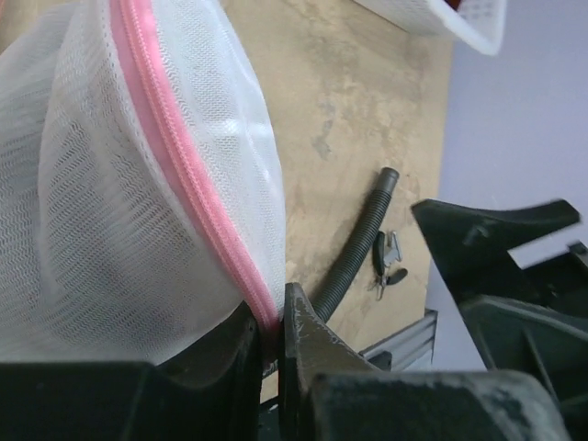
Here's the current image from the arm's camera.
Of the two, the point at (374, 347) and the point at (349, 183), the farther is the point at (374, 347).
Behind the point at (136, 226), at a greater camera distance, sits the point at (537, 106), by 50.6 cm.
The straight-line distance between the point at (349, 183) and the point at (84, 130) is 36.9 cm.
The difference in camera distance, the point at (587, 377) minus the point at (84, 130), is 10.3 cm.
From the viewpoint of this photo, the point at (360, 107) is 44.5 cm away.
The 3D distance between the point at (537, 106) and the point at (136, 226) comes to 68.0 cm.
The 3D distance between the point at (374, 347) and the point at (360, 107) comes to 32.0 cm.
